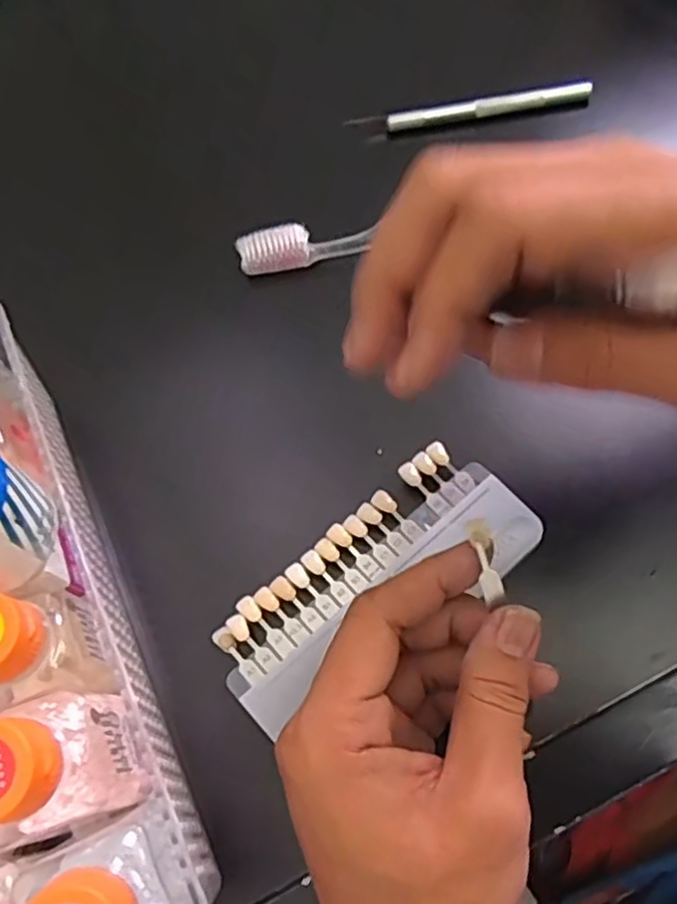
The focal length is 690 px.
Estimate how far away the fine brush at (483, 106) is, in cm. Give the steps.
Edge pixels: (343, 126), (593, 86)
Actual span across the view ≈ 14.4 cm
Span in pixels = √((593 - 343)² + (126 - 86)²) = 253 px
Distance from the camera = focal length × actual span / span in pixels = 690 × 14.4 / 253 = 39.3 cm
